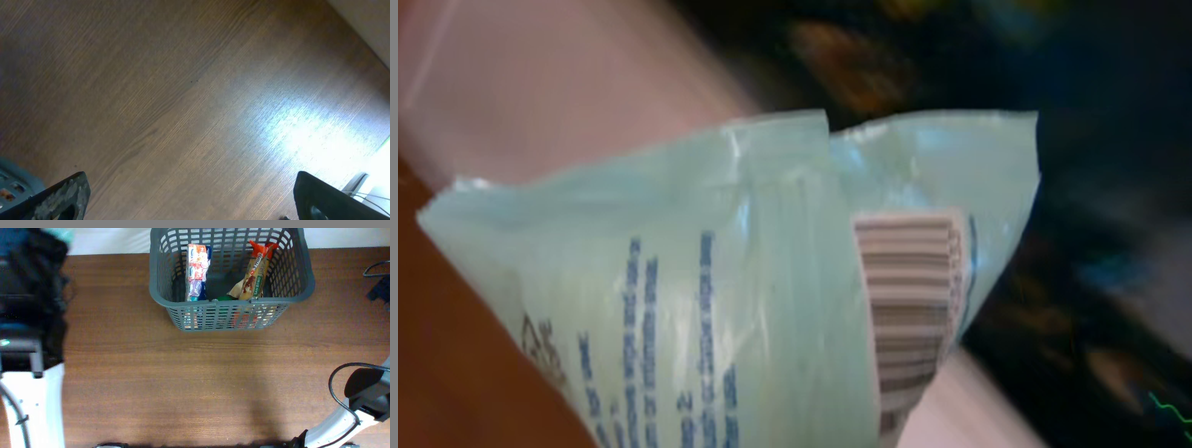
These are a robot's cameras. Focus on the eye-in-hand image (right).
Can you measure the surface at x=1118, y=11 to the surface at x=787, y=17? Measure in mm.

It comes to 282 millimetres.

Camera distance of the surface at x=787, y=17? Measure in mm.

About 480 millimetres.

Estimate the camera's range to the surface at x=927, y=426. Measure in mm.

Roughly 515 millimetres.

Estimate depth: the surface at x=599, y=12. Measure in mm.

I'd say 490 millimetres.

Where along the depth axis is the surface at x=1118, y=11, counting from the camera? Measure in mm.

I'd estimate 424 millimetres.

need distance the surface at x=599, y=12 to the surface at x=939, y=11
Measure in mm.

Close to 326 millimetres.

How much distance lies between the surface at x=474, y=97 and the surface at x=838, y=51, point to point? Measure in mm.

About 432 millimetres apart.

